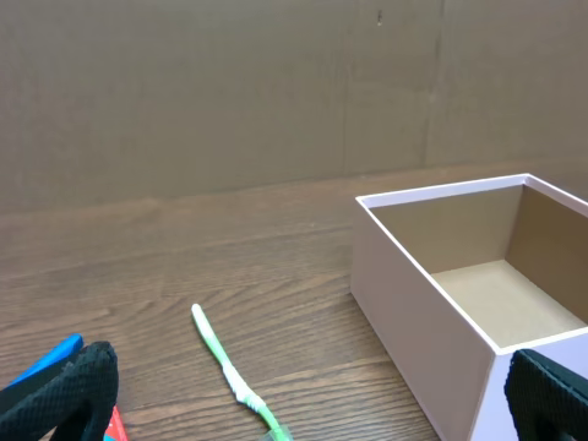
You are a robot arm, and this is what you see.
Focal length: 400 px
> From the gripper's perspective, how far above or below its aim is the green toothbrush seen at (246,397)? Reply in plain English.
Moving 15.9 centimeters down aligns it.
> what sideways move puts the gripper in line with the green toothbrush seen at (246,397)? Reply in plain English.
4.7 centimeters left, approximately.
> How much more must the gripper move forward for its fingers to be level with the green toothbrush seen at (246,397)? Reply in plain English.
12.3 centimeters or so.
